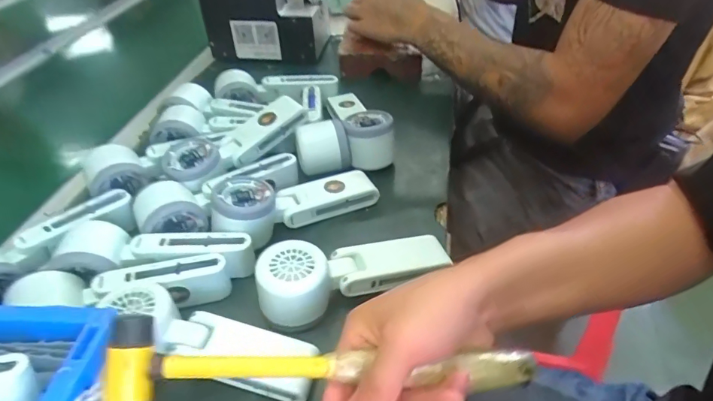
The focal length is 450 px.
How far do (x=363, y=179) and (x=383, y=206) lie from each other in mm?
36

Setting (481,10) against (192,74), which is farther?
(481,10)

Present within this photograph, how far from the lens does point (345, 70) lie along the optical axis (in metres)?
0.732

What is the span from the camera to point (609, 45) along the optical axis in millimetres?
465

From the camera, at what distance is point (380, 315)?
29.6cm

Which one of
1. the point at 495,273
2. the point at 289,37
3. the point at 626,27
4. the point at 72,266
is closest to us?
the point at 495,273

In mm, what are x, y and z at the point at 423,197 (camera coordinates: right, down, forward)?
(72, -4, 493)

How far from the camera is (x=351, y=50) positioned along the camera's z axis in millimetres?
706

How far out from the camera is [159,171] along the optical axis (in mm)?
496

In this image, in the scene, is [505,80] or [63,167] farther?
[63,167]

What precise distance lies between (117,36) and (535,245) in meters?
1.594

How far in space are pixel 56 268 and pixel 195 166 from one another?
0.500 ft

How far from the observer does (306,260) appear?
1.194 ft

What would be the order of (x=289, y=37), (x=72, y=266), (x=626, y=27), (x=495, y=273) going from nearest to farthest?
(x=495, y=273)
(x=72, y=266)
(x=626, y=27)
(x=289, y=37)

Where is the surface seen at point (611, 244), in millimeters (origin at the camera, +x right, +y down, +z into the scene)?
(196, 34, 348)

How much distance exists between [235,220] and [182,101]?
0.772 feet

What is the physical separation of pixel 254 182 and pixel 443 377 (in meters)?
0.256

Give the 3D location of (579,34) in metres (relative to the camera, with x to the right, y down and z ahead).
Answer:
(0.238, -0.178, 0.484)

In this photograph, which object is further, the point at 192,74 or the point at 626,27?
the point at 192,74

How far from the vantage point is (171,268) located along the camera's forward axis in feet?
1.242

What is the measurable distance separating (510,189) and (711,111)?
4.483 ft

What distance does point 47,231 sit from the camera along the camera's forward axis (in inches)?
16.12

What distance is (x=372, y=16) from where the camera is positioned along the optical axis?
27.61 inches
